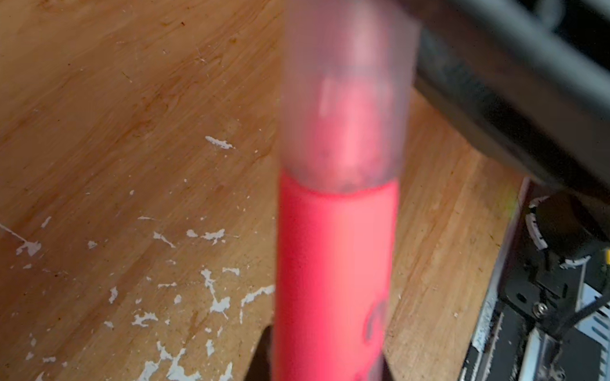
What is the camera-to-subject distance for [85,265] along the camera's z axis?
1.097ft

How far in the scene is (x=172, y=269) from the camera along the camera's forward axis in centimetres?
34.7

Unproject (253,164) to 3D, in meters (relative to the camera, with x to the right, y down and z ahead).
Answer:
(-0.051, -0.027, 0.398)

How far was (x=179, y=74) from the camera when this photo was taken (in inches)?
16.59

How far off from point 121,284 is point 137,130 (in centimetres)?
13.8

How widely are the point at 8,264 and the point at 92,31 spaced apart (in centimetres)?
24.0

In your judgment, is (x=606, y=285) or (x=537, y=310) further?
(x=606, y=285)

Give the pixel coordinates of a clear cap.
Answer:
[344, 89]

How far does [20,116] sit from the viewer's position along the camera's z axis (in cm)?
36.8

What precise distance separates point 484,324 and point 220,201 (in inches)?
10.56

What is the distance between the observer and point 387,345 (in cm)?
36.0

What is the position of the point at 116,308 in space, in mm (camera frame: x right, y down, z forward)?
(-148, 84, 328)

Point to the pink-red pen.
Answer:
[335,299]

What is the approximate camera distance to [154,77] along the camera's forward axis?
414 mm

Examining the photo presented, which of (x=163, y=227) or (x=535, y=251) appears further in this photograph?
(x=535, y=251)

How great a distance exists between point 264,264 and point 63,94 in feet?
0.845

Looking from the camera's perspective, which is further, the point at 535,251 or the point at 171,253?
the point at 535,251

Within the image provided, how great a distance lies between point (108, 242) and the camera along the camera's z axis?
344 millimetres

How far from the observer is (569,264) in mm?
414
